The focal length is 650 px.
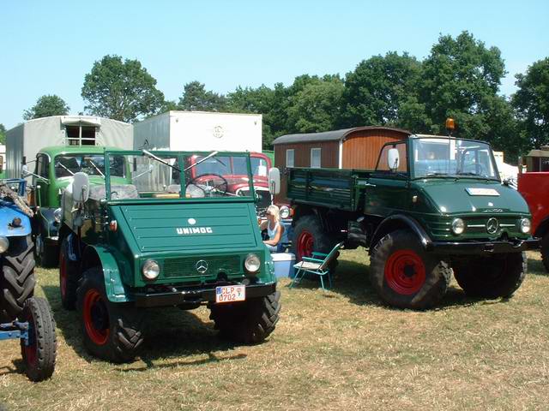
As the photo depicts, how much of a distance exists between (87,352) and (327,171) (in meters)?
5.16

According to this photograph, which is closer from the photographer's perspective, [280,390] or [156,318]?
[280,390]

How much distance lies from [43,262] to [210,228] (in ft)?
19.5

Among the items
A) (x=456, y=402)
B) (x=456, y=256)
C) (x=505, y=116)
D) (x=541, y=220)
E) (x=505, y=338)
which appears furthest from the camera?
(x=505, y=116)

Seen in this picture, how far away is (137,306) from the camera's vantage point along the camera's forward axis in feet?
18.2

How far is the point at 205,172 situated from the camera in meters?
6.67

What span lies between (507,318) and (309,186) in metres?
4.03

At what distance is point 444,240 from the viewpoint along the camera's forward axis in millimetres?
7770

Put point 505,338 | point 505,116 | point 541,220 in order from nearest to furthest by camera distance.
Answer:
point 505,338 → point 541,220 → point 505,116

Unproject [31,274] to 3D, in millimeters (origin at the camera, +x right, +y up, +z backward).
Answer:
(-2249, -639, -6047)

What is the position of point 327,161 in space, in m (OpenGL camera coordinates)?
(1.79, 1.50, -22.14)

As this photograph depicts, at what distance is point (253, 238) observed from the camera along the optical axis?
6.17 m

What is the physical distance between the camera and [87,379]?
5.38 metres

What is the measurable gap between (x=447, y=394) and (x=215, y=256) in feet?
7.39

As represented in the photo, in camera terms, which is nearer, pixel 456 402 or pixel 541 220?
pixel 456 402

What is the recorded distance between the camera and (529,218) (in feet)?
27.1

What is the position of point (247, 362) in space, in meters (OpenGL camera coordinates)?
(-0.24, -1.43, -5.92)

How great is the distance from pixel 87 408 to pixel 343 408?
1875 millimetres

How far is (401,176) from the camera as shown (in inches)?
338

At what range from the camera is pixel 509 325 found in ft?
24.2

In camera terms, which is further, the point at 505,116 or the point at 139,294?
the point at 505,116

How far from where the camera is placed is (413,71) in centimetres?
5303

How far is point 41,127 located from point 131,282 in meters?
11.3
